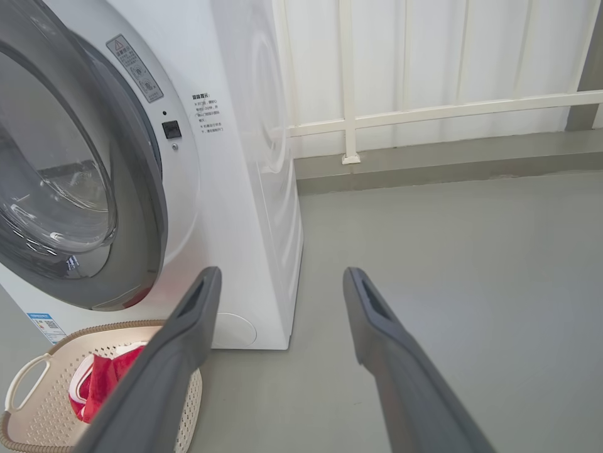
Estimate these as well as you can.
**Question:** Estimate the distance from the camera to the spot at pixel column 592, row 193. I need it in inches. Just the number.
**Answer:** 36.4

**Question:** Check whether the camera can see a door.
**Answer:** yes

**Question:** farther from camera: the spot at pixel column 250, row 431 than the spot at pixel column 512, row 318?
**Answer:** no

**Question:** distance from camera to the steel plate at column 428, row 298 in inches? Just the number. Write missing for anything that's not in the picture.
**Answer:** missing

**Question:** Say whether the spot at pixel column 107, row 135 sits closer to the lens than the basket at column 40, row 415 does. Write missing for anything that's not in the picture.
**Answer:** yes

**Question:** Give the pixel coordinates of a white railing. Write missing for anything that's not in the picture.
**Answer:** column 435, row 112

